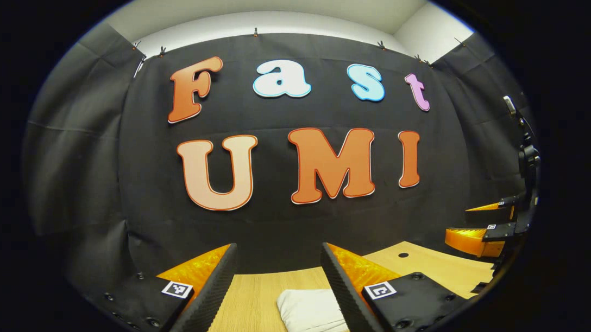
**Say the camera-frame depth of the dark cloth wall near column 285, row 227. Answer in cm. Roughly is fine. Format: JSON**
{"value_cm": 53}

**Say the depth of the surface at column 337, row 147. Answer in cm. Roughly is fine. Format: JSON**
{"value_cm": 54}

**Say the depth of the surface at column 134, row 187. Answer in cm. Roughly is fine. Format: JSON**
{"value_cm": 39}

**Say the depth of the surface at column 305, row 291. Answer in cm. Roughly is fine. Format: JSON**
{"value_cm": 47}

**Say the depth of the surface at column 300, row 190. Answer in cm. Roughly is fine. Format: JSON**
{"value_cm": 52}

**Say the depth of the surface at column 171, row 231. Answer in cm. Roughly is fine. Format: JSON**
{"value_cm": 44}

